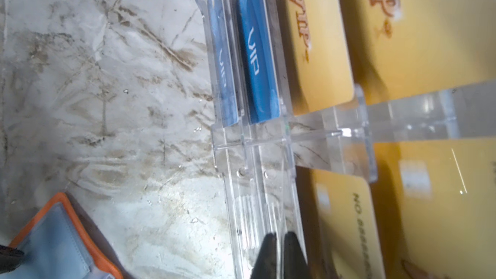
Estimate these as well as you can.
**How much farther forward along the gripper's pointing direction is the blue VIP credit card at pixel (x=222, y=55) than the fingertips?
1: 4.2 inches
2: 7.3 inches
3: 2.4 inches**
1

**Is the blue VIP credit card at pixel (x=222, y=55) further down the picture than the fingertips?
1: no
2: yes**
1

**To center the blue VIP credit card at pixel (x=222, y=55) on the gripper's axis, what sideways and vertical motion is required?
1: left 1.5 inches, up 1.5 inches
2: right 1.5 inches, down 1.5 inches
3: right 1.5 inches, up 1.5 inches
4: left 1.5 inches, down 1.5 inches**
1

